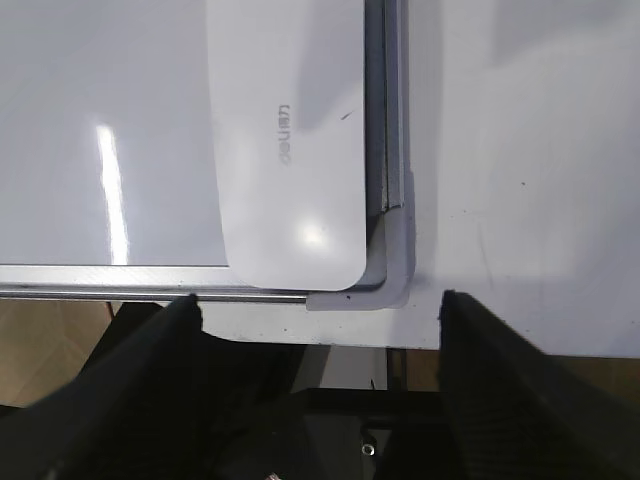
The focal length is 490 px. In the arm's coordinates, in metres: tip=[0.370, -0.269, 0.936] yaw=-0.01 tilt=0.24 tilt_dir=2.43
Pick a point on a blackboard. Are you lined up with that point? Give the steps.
Blackboard: at (385, 149)
Where the gripper would land: (349, 232)
Gap right in the image ≈ 0.012 m
Gap up in the image ≈ 0.030 m
Image right, in the arm's axes = (cos(yaw), sin(yaw)) = (cos(-0.01), sin(-0.01)) = (1.000, -0.010)
Image up, in the arm's axes = (-sin(yaw), cos(yaw)) = (0.010, 1.000)
Move = gap right · image right + gap up · image up = 0.012 · (1.000, -0.010) + 0.030 · (0.010, 1.000) = (0.012, 0.030) m
Goal = tip + move = (0.370, -0.269) + (0.012, 0.030) = (0.382, -0.239) m
Distance to move = √(0.012² + 0.030²) = 0.032 m
Lined up (within 0.02 m)? 0.032 ≥ 0.02, so no
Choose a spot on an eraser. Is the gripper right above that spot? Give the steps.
Eraser: at (285, 131)
Where the gripper would land: (349, 232)
Gap right in the image ≈ -0.025 m
Gap up in the image ≈ 0.040 m
Image right, in the arm's axes = (cos(yaw), sin(yaw)) = (cos(-0.01), sin(-0.01)) = (1.000, -0.010)
Image up, in the arm's axes = (-sin(yaw), cos(yaw)) = (0.010, 1.000)
Move = gap right · image right + gap up · image up = -0.025 · (1.000, -0.010) + 0.040 · (0.010, 1.000) = (-0.025, 0.040) m
Goal = tip + move = (0.370, -0.269) + (-0.025, 0.040) = (0.345, -0.229) m
Distance to move = √((-0.025)² + 0.040²) = 0.047 m
Lined up (within 0.02 m)? 0.047 ≥ 0.02, so no
